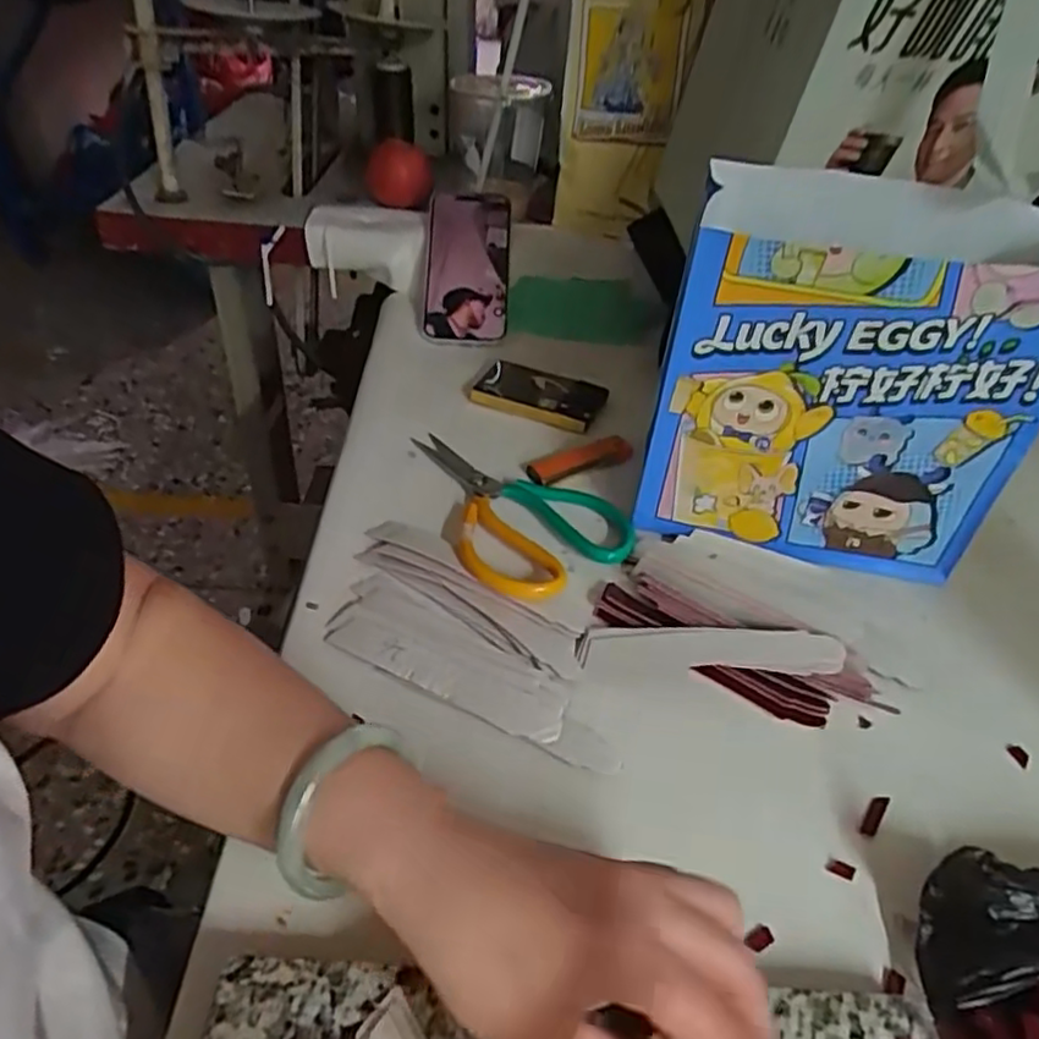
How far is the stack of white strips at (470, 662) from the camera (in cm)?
45.6
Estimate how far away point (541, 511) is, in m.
0.538
